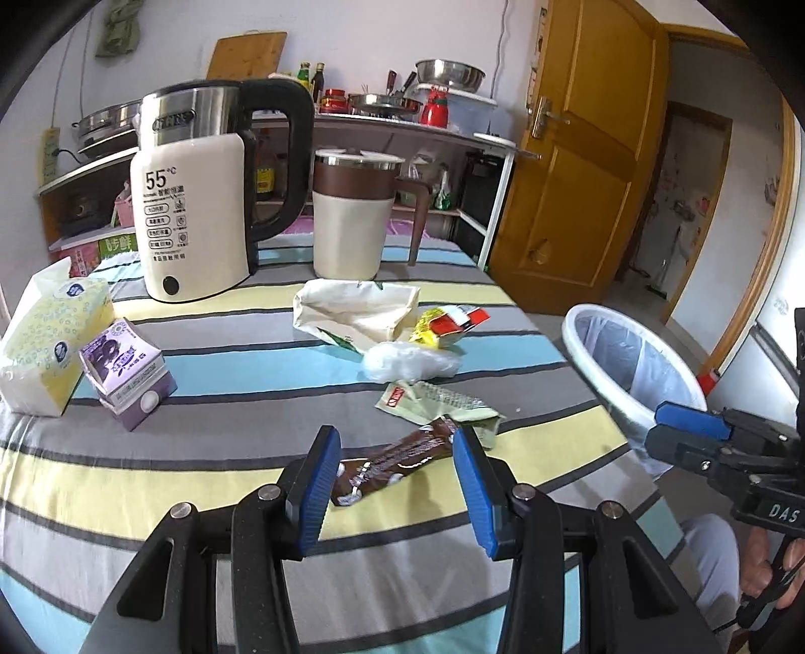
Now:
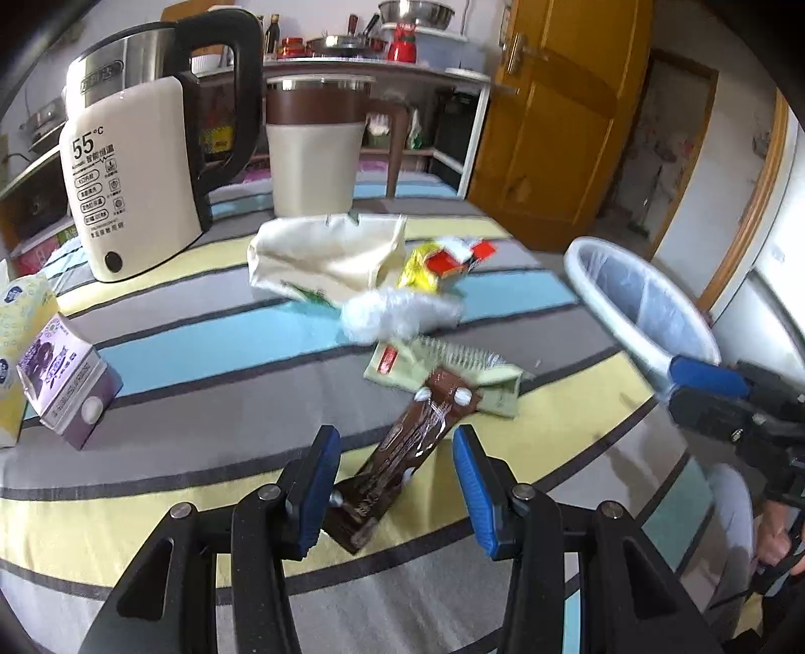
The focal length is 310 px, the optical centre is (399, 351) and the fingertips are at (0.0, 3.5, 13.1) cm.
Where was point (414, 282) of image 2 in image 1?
[421, 339]
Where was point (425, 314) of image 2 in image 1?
[427, 364]
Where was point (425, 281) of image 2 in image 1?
[430, 339]
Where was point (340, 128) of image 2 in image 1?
[374, 203]
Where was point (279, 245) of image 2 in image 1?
[319, 299]
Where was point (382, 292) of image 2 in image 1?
[395, 344]
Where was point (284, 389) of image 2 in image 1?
[312, 409]
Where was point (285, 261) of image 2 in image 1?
[322, 312]
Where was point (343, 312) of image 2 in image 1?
[365, 357]
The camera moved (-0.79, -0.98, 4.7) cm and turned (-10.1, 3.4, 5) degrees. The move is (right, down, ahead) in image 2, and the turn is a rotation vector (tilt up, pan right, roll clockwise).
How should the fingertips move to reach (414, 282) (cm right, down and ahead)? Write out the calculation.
In image 1: (421, 339)
Lens distortion: small
Without the rotation = (421, 339) rotated by (10.1, -3.4, -5) degrees = (399, 282)
Shift in x = 399 - 414 = -15 px
Pixels from centre = 399 - 399 = 0 px
Depth = (focal length * move right - pixels from centre * move ahead) / shift = (310 * (-0.79) - 0 * 4.7) / (-15) = (-244.9 - 0) / (-15) = -244.9 / (-15) = 16.3 cm
Right of the camera = (x - centre x) * depth / focal length = (414 - 399) * 16.3 / 310 = 0.8 cm
Down from the camera = (y - centre y) * depth / focal length = (282 - 351) * 16.3 / 310 = -3.6 cm
From the fingertips = (right, down, depth) - fingertips = (0.8, -3.6, 16.3) - (0.0, 3.5, 13.1) = (0.8, -7.1, 3.2) cm
Between the fingers? no
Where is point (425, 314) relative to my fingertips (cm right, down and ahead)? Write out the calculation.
In image 1: (427, 364)
Lens distortion: small
Without the rotation = (427, 364) rotated by (10.1, -3.4, -5) degrees = (407, 307)
Shift in x = 407 - 425 = -18 px
Pixels from centre = 407 - 399 = 8 px
Depth = (focal length * move right - pixels from centre * move ahead) / shift = (310 * (-0.79) - 8 * 4.7) / (-18) = (-244.9 - 37.6) / (-18) = -282.5 / (-18) = 15.7 cm
Right of the camera = (x - centre x) * depth / focal length = (425 - 399) * 15.7 / 310 = 1.3 cm
Down from the camera = (y - centre y) * depth / focal length = (314 - 351) * 15.7 / 310 = -1.9 cm
From the fingertips = (right, down, depth) - fingertips = (1.3, -1.9, 15.7) - (0.0, 3.5, 13.1) = (1.3, -5.4, 2.6) cm
Between the fingers? no
